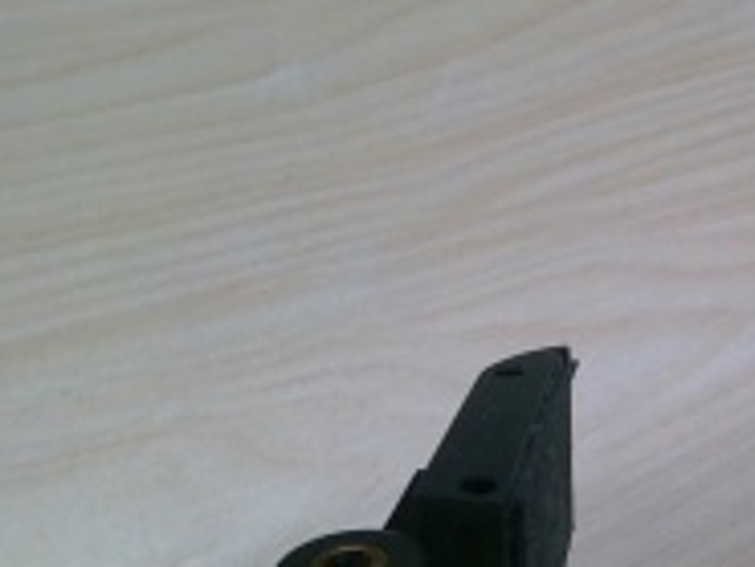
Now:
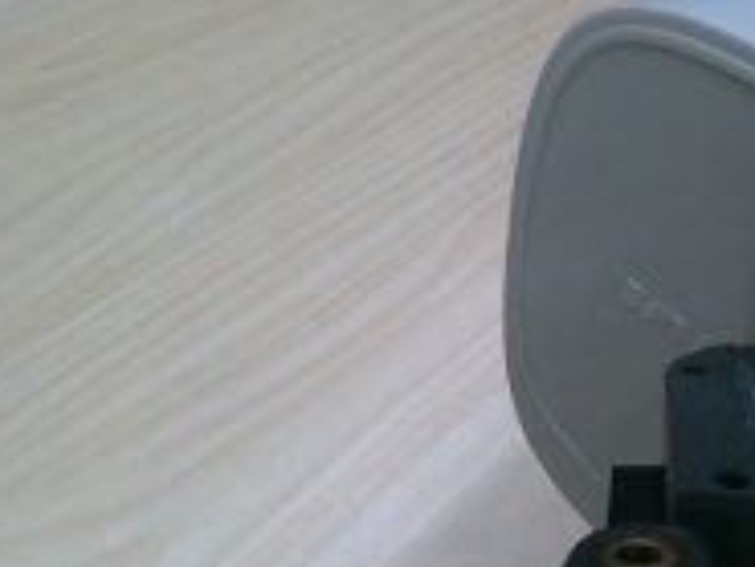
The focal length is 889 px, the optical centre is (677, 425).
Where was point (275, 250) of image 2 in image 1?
out of view
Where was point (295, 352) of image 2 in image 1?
out of view
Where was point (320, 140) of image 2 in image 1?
out of view
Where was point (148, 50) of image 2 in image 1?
out of view
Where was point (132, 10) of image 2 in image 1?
out of view
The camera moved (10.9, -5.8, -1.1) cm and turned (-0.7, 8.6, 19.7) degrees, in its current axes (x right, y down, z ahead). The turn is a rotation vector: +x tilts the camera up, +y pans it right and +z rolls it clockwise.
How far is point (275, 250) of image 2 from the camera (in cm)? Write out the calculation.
Match in image 1: out of view, so can't triangulate
Depth ≈ 29.2 cm
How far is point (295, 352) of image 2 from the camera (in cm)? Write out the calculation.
Match in image 1: out of view, so can't triangulate
Depth ≈ 27.2 cm
